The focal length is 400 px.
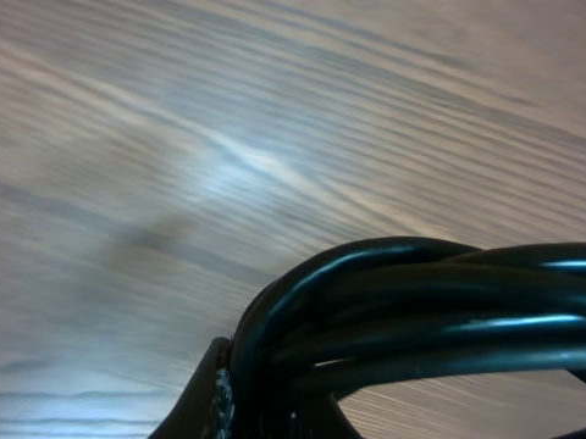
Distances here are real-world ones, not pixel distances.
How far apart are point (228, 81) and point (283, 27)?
5.1 centimetres

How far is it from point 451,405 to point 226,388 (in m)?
0.30

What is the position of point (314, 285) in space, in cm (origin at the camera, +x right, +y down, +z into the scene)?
(0.4, 1.5, 8.8)

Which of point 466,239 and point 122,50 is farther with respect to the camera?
point 466,239

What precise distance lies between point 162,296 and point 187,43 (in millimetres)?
156

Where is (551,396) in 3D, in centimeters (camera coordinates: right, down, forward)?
(21.9, 15.1, 34.9)

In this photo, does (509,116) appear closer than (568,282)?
No

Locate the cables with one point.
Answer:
(436, 305)

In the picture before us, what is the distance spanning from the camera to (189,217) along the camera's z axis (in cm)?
24.4

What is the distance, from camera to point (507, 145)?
31.7cm

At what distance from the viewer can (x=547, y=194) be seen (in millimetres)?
333

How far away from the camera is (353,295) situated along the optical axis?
8.6 centimetres

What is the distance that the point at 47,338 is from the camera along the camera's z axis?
22.2cm

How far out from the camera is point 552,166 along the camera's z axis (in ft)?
1.09

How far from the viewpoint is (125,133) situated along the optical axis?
22.8 centimetres

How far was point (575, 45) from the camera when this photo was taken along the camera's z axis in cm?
33.2

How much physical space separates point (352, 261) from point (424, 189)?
22.4cm
